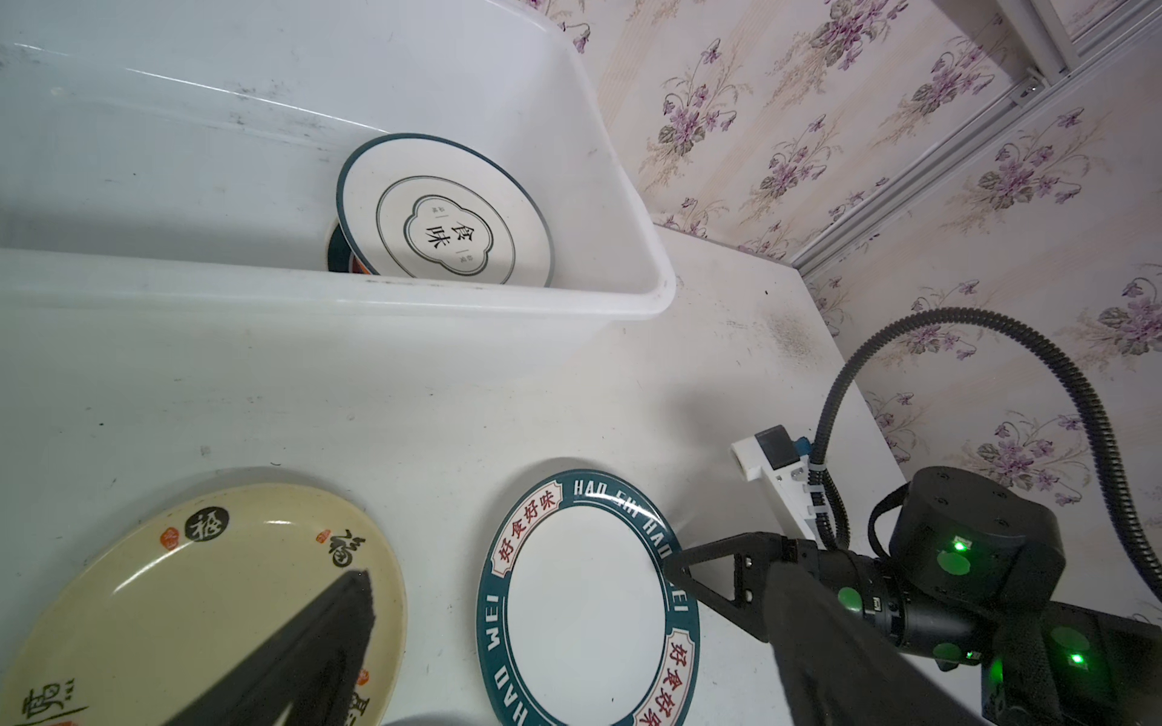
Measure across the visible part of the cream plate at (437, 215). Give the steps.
Physical size ~ 17.4 cm
Edge pixels: (337, 200), (540, 214)
Size in pixels = sqrt((540 - 337)**2 + (214 - 200)**2) = 203 px
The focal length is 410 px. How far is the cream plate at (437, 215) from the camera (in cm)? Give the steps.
Depth = focal length * physical size / size in pixels = 410 * 17.4 / 203 = 35.1 cm
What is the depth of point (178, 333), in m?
0.156
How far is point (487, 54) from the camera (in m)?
0.380
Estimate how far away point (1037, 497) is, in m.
0.567
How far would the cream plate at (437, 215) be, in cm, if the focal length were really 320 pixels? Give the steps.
Depth = focal length * physical size / size in pixels = 320 * 17.4 / 203 = 27.4 cm
